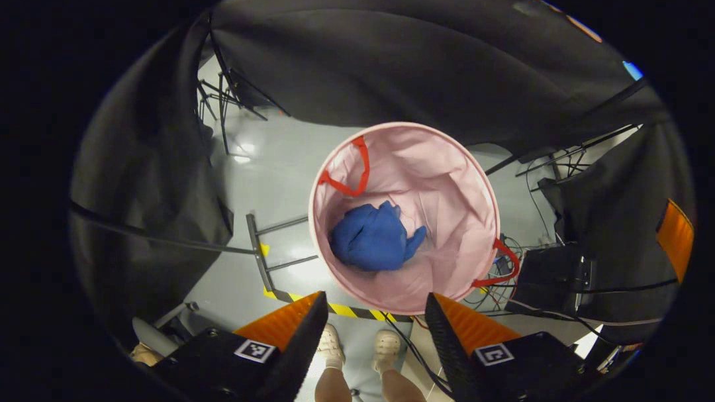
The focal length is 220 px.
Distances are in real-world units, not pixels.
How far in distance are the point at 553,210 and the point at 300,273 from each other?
4.185ft

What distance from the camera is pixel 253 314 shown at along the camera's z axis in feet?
2.117

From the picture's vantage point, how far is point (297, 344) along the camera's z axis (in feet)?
0.234

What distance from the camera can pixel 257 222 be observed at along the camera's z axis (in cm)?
73.2

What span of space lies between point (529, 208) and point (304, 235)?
102.5cm

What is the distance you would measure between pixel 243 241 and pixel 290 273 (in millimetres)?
230

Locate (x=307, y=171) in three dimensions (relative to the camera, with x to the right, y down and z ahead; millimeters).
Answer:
(-189, -126, 778)

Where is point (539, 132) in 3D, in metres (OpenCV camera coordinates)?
(0.539, -0.258, 0.434)

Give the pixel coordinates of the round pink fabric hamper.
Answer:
(467,174)

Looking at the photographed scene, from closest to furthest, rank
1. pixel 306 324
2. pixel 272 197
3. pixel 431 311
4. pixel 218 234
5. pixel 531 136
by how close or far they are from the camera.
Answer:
pixel 306 324 < pixel 431 311 < pixel 531 136 < pixel 218 234 < pixel 272 197

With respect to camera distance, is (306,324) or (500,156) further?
(500,156)

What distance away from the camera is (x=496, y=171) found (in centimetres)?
81.1

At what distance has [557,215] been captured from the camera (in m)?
0.762

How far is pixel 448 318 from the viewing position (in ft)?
0.289

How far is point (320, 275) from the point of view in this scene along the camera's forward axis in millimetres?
691

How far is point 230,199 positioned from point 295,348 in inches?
33.30

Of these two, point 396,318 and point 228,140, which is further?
point 228,140

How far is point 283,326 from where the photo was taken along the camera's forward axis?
8.5cm
